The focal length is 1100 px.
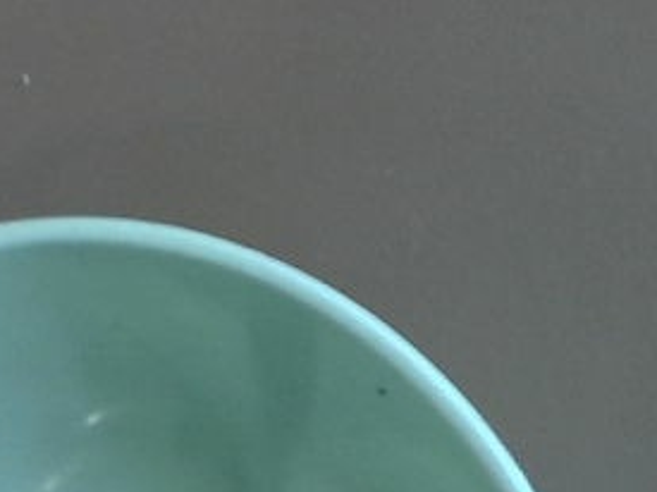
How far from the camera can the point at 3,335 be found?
172 millimetres

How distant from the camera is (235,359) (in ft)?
0.59

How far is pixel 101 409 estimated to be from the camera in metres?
0.19

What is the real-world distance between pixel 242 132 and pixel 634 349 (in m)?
0.08

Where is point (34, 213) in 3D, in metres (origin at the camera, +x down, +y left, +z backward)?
(-0.006, 0.053, -0.203)

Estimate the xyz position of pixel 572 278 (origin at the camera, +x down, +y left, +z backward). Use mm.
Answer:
(5, -40, -179)

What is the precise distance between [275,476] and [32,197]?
68 mm

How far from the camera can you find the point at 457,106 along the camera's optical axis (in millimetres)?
187

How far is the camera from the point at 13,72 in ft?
0.68

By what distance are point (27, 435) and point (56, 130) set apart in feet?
0.18

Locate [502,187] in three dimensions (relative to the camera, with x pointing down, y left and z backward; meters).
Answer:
(-0.010, -0.029, -0.184)

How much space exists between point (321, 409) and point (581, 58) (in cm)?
7.3

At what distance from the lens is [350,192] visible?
0.19 metres

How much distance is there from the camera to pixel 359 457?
0.18 meters

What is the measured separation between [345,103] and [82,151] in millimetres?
49

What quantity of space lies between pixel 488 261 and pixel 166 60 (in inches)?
2.70

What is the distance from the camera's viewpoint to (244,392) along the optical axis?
0.18m

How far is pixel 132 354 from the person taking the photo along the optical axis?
0.18 metres
